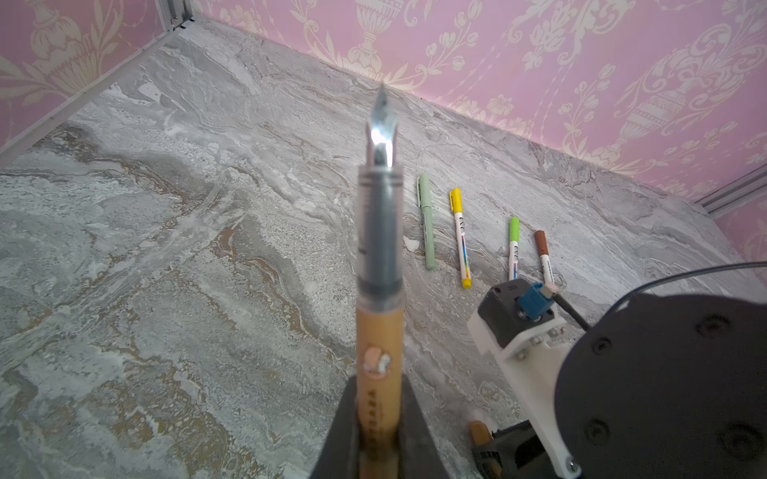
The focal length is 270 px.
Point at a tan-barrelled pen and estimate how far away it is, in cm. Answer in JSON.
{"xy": [380, 332], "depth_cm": 6.4}
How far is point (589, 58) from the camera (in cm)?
46.2
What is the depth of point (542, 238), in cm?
38.4
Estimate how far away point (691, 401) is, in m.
0.073
